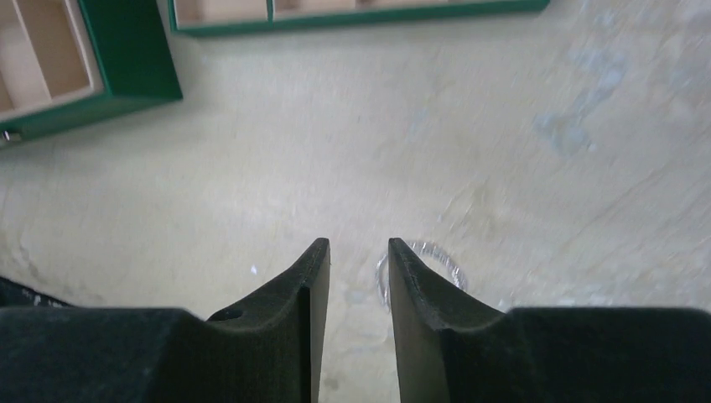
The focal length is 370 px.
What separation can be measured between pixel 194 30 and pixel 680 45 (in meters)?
0.273

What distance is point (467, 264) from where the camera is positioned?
236 millimetres

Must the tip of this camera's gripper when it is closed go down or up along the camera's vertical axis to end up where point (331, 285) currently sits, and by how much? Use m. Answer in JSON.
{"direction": "down", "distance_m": 0.041}

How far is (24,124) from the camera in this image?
0.230 metres

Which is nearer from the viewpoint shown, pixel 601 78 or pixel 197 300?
pixel 601 78

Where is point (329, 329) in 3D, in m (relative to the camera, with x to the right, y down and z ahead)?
(-0.024, 0.091, 0.273)

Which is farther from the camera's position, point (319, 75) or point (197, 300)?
point (197, 300)

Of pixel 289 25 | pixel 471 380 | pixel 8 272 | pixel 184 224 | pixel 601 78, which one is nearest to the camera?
pixel 471 380

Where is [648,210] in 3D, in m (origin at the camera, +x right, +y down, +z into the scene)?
(0.162, 0.002, 0.204)

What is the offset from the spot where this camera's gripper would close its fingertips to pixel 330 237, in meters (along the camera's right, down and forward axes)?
(-0.020, 0.005, 0.105)

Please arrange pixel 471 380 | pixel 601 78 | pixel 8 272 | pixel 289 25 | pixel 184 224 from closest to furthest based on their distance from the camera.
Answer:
1. pixel 471 380
2. pixel 601 78
3. pixel 289 25
4. pixel 184 224
5. pixel 8 272

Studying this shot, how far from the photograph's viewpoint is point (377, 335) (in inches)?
10.41

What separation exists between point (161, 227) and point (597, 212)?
1.009ft

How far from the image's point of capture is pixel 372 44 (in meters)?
0.219

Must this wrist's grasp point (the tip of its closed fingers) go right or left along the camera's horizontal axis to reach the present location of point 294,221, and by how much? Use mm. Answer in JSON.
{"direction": "left", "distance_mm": 46}

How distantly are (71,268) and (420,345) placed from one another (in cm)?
37.3

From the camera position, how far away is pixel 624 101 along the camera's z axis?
195 millimetres

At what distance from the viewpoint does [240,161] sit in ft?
0.846

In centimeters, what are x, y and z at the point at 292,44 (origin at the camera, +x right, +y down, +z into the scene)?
(-4.4, -10.4, 23.0)

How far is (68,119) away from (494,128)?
0.904 feet

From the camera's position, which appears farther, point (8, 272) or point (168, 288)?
point (8, 272)

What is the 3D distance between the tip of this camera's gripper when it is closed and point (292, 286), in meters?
0.060

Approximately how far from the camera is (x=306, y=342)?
87 millimetres

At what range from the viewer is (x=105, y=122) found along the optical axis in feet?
0.908

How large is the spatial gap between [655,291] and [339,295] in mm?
198

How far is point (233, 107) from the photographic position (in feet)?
0.818

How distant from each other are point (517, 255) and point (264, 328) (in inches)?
8.13
